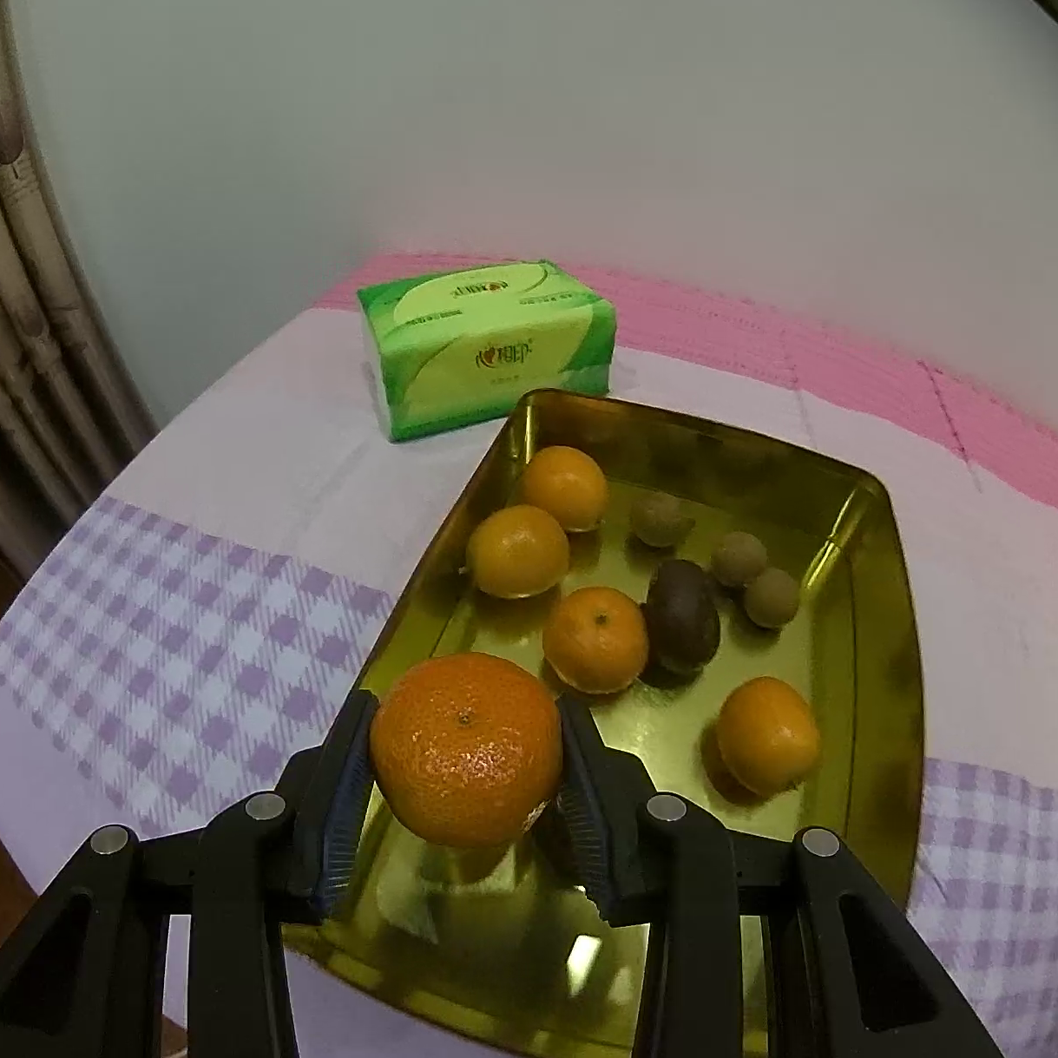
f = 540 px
The gold-lined tin at column 886, row 637 stays where it is. Does the dark oval fruit at column 679, row 616 need to be moved left or right to reach it?

Right.

hey, in this photo is the dark oval fruit at column 679, row 616 on the left or right side of the green tissue pack?

Right.

Image-space vertical direction of the dark oval fruit at column 679, row 616 relative to the green tissue pack: up or down?

Down.

Moving the tangerine toward the dark oval fruit at column 679, row 616: is that a move to the left or to the right in this view?

Right.

To head to the gold-lined tin at column 886, row 637, should the green tissue pack move down or up in the image?

Down.

is the tangerine less than 0.07 metres across
True or false?

True.

Which way, closer to the camera or farther from it, must the dark oval fruit at column 679, row 616 be carried to arrive at the green tissue pack?

Farther.

